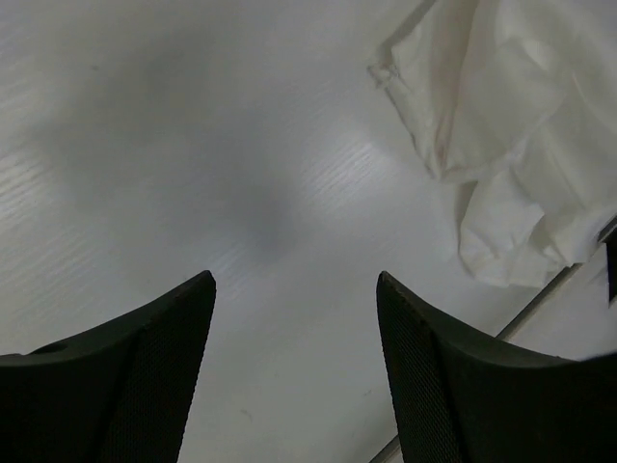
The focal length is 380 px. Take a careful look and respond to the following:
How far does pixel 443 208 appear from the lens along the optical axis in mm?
325

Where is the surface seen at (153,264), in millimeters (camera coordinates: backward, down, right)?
(-223, 18, -92)

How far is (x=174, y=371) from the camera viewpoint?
105 millimetres

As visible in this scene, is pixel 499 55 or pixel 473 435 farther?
pixel 499 55

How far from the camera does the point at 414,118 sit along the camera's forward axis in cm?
28.2

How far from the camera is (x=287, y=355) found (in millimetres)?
292

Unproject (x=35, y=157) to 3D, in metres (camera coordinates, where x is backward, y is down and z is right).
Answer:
(-0.182, -0.037, -0.132)

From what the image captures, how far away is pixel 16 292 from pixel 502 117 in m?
0.29

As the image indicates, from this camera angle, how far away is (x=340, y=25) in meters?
0.23

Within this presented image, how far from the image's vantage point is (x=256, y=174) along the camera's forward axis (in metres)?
0.24

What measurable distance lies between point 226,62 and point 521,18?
0.16m

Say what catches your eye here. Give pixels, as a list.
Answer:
- clothing [511,145]

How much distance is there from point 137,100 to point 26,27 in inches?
2.02

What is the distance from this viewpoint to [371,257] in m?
0.30

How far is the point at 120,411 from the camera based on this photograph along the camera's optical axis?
0.247 feet

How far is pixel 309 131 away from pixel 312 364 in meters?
0.18

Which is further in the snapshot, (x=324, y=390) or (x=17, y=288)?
(x=324, y=390)

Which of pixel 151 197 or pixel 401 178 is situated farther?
pixel 401 178
